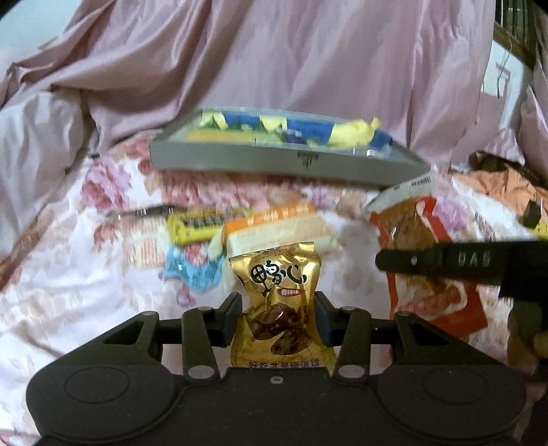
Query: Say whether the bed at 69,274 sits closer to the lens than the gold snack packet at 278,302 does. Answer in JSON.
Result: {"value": false}
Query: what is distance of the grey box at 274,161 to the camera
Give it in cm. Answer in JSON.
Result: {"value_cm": 27.4}
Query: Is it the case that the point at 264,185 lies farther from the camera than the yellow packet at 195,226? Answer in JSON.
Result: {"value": true}
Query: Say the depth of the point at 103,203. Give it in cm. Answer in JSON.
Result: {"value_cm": 30.5}
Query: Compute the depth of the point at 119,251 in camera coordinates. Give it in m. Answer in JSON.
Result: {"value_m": 0.262}
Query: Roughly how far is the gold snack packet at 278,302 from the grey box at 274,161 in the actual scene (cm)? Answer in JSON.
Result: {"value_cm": 18.1}
